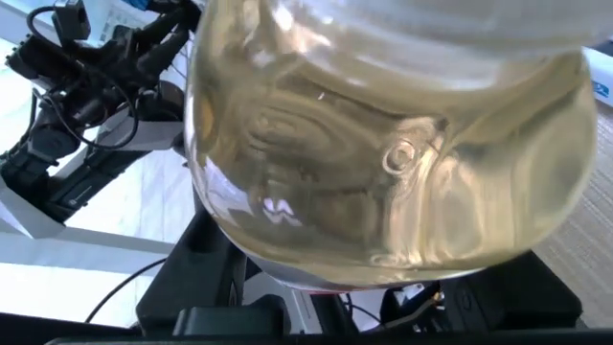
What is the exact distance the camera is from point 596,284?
0.25 metres

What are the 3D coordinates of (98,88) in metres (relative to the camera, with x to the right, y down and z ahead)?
(-0.282, -0.111, 0.422)

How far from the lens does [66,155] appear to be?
1.504 feet

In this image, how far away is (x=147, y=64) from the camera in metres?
0.42

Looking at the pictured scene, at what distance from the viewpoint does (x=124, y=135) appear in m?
0.45

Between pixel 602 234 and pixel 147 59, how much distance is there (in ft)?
1.72

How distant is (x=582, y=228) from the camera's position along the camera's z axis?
0.27 m

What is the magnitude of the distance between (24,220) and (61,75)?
0.26m

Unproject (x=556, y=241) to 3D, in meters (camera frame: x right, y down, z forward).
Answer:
(0.223, 0.063, 0.274)

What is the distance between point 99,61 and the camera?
1.355 feet

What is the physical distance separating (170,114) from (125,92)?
67mm

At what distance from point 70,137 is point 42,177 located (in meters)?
0.11

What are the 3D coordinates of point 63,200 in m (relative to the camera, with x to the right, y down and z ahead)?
(-0.398, 0.051, 0.510)

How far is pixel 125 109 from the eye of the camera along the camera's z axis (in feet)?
1.47

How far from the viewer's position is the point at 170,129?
1.588ft

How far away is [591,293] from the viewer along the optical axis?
24.9 cm

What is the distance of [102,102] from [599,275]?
0.58 m

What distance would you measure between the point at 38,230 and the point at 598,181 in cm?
74.0
